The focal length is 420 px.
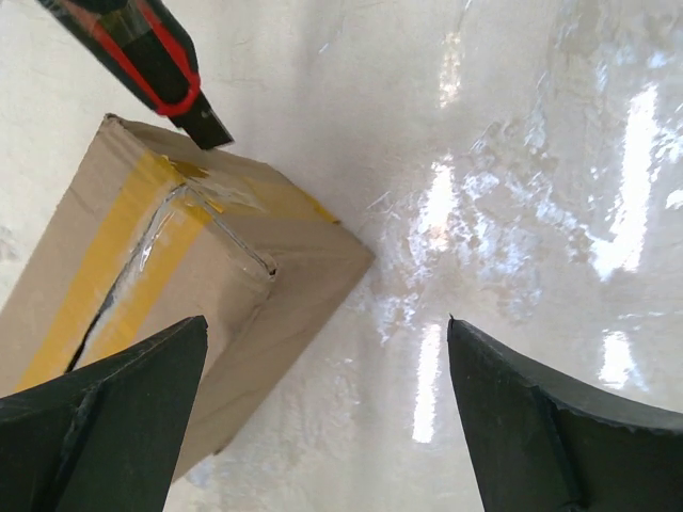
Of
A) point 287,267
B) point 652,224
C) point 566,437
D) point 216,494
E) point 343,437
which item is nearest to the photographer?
point 566,437

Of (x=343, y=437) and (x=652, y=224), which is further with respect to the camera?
(x=343, y=437)

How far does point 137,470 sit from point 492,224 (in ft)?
0.746

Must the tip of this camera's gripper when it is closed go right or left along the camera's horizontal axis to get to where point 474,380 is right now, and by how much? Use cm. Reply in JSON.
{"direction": "right", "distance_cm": 4.4}

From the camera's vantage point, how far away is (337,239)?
24.8cm

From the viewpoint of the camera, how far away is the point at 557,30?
24.5 cm

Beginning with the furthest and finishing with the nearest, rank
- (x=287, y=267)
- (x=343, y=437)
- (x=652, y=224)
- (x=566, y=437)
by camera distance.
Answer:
(x=343, y=437) > (x=652, y=224) > (x=287, y=267) > (x=566, y=437)

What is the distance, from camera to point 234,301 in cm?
15.8

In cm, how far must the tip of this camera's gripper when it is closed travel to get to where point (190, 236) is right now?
6.5

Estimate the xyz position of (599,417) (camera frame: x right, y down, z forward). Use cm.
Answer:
(4.0, 2.6, 6.6)

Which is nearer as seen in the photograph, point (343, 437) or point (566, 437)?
point (566, 437)

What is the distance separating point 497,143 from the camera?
258mm

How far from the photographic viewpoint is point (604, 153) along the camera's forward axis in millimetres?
240

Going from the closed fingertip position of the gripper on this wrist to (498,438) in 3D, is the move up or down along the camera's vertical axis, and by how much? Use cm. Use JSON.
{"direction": "down", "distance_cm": 1.9}

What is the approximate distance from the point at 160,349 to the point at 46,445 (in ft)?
0.141

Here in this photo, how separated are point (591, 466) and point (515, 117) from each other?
23.4 centimetres

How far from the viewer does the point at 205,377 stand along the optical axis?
167 mm

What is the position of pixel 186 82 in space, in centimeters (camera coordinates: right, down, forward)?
(-7.0, -7.7, 17.9)

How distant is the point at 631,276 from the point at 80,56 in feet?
1.516

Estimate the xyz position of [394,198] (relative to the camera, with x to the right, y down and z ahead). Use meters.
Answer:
(0.031, -0.041, 0.281)

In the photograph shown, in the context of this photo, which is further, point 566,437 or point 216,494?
point 216,494

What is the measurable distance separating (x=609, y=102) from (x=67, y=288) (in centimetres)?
30.2

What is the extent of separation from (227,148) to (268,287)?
19.9cm

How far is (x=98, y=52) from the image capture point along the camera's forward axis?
0.490 ft

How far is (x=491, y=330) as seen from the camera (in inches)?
10.41

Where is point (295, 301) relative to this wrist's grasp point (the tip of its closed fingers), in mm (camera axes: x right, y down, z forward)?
(-17, -4, 50)

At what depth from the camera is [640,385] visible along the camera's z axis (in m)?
0.238
